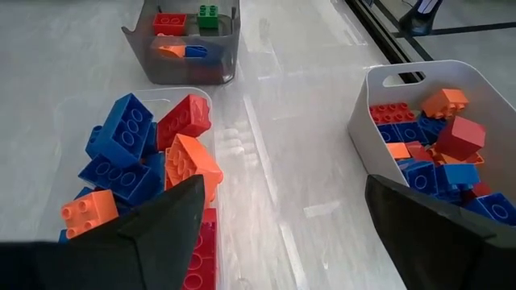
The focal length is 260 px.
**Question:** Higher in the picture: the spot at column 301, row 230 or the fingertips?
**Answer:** The fingertips.

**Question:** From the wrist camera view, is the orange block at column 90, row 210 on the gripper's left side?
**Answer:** Yes.

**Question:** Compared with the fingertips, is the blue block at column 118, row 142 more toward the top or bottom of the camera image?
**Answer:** Top.

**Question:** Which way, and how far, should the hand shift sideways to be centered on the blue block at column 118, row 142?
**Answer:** Left: 12.9 cm.

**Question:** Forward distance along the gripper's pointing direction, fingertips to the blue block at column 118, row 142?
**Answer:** 11.1 cm.

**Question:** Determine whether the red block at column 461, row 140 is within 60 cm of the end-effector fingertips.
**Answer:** Yes.

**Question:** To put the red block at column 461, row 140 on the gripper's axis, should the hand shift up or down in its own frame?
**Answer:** Down.

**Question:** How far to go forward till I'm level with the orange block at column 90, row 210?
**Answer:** 7.4 cm.

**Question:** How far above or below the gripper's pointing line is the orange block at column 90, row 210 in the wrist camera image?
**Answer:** Down: 6.2 cm.

